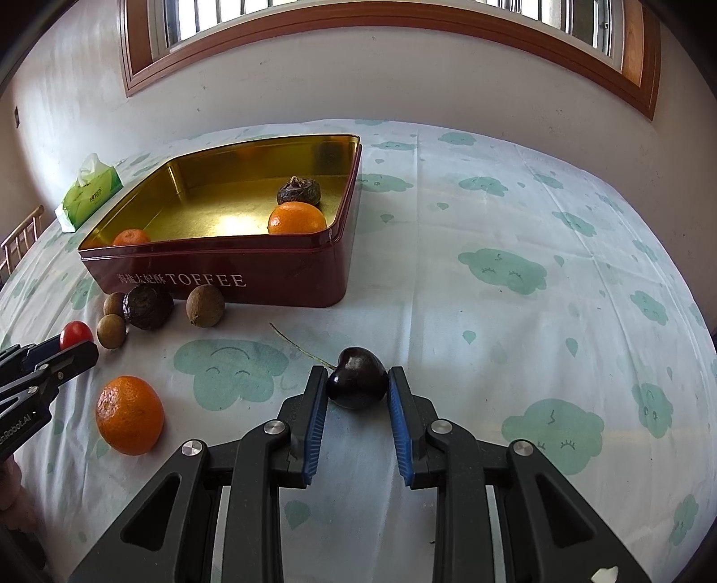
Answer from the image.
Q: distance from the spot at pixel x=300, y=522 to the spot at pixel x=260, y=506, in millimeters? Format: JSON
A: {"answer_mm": 61}
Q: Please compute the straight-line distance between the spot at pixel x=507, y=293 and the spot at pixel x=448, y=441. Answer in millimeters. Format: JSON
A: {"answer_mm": 131}
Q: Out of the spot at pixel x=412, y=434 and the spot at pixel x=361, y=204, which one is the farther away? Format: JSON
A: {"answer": "spot at pixel x=361, y=204"}
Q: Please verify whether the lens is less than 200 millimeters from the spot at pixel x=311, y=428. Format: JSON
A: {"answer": true}
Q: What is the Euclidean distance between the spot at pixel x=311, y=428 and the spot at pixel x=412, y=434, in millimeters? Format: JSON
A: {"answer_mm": 32}
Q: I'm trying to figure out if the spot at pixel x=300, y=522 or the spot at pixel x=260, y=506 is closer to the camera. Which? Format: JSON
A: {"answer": "spot at pixel x=260, y=506"}
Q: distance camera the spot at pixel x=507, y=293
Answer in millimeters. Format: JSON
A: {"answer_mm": 166}
